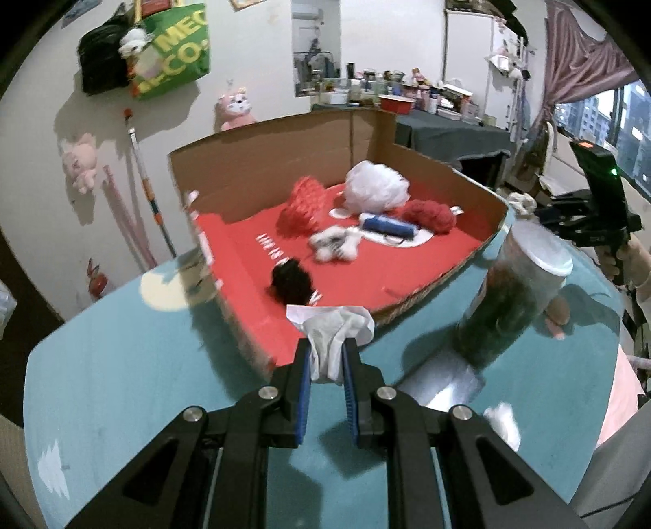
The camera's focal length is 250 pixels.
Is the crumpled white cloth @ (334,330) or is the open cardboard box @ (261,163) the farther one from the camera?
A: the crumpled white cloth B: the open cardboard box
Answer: B
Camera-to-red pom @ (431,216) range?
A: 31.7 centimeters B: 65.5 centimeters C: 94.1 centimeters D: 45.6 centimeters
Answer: A
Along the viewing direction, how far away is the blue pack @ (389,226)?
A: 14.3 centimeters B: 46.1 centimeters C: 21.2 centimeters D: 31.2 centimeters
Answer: D
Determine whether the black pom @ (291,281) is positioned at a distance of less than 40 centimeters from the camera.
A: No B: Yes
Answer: B
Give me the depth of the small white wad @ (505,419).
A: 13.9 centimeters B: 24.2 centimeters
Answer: A
